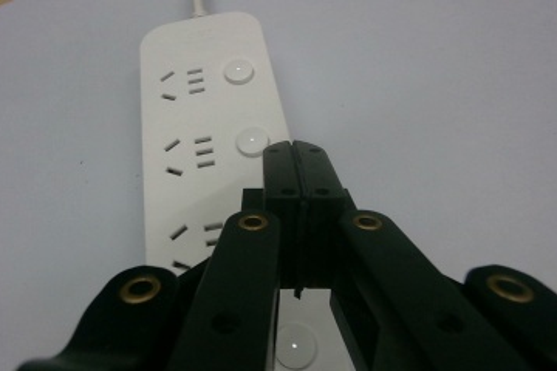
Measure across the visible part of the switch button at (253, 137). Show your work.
Physical span ≈ 1.4 cm
Edges: (244, 153), (260, 128)
Span in pixels = √((260 - 244)² + (153 - 128)²) = 30 px
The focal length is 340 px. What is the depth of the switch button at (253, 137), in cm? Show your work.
Distance = focal length × physical span / span in pixels = 340 × 1.4 / 30 = 15.9 cm
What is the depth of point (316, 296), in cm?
11.4
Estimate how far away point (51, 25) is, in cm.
24.4
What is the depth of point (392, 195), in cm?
17.1
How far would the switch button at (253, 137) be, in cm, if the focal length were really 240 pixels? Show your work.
Distance = focal length × physical span / span in pixels = 240 × 1.4 / 30 = 11.2 cm
